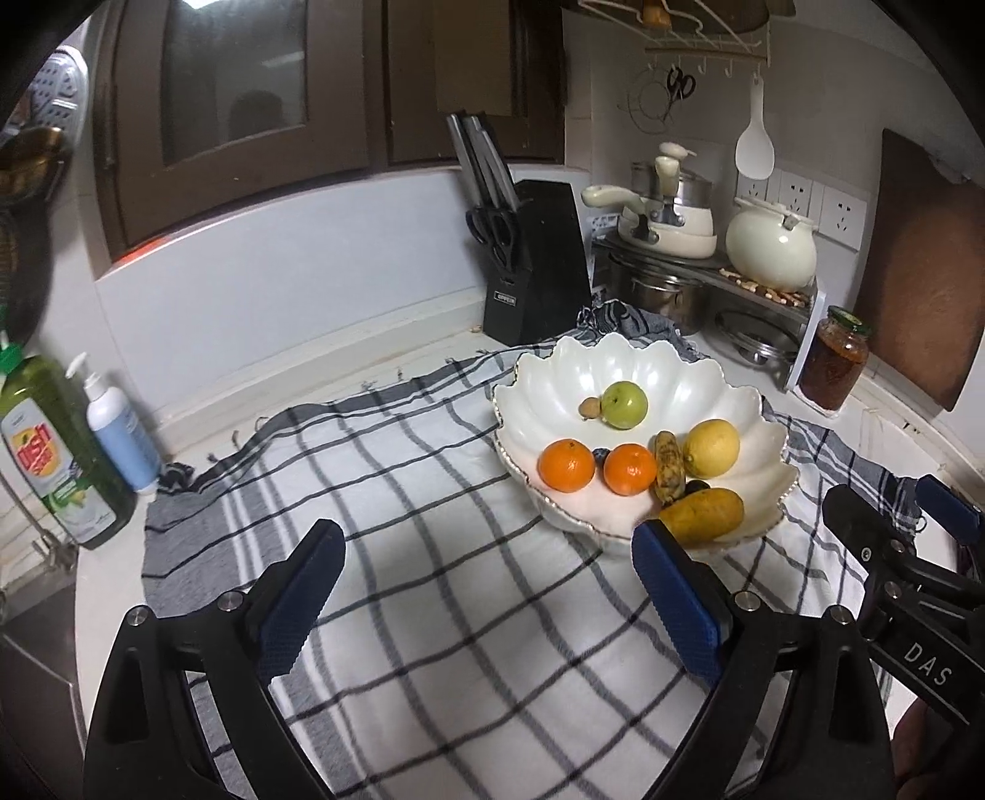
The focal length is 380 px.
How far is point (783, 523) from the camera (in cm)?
27.7
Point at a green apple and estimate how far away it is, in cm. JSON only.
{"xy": [623, 404], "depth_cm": 35.6}
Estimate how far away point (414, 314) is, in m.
0.52
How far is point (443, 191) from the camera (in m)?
0.45
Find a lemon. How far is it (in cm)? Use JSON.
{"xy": [712, 447], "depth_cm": 29.2}
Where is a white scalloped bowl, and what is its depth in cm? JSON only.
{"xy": [727, 394], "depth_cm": 35.6}
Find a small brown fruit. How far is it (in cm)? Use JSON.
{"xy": [589, 407], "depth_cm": 38.7}
